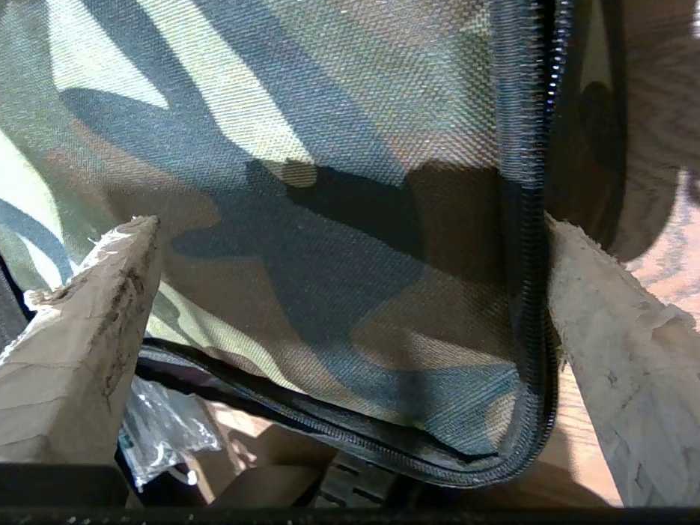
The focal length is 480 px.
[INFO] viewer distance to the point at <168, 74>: 131 mm
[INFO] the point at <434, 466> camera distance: 162 mm
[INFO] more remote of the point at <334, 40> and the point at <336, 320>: the point at <336, 320>
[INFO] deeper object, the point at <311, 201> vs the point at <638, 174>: the point at <638, 174>
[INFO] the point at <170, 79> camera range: 131 mm
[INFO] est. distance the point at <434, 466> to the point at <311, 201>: 97 mm
